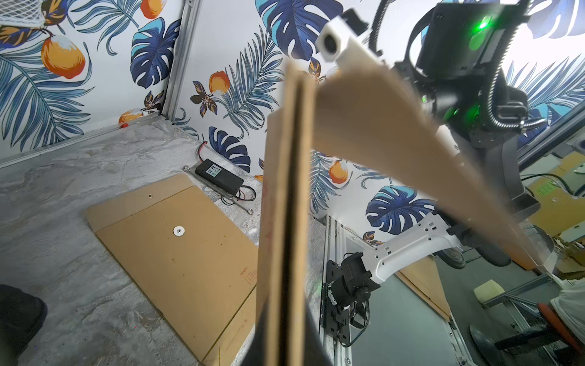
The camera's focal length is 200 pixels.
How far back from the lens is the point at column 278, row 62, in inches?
25.1 in.
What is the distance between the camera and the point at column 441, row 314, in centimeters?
75.3 cm.
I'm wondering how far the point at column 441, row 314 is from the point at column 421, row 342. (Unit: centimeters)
20.7 cm.
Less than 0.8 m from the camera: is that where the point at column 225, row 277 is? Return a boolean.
True
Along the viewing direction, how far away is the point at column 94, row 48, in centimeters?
45.7 cm.
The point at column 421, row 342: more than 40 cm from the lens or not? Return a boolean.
True
